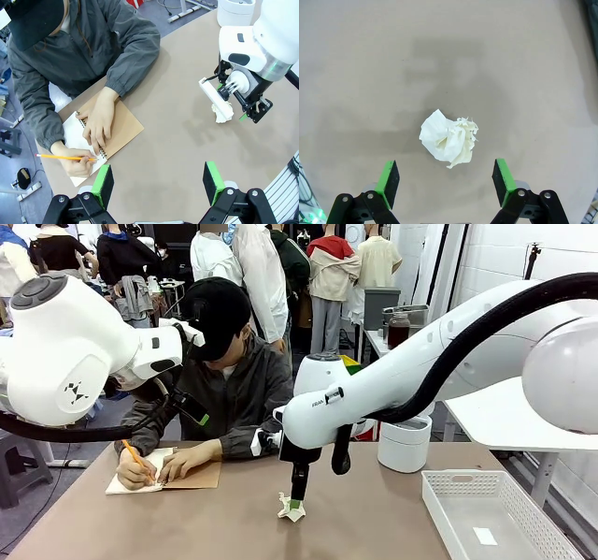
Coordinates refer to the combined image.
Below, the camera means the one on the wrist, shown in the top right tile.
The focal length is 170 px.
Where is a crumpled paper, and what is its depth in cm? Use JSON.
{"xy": [448, 141], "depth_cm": 15.7}
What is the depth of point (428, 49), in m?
0.176
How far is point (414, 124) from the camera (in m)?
0.194
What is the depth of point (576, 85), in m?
0.195
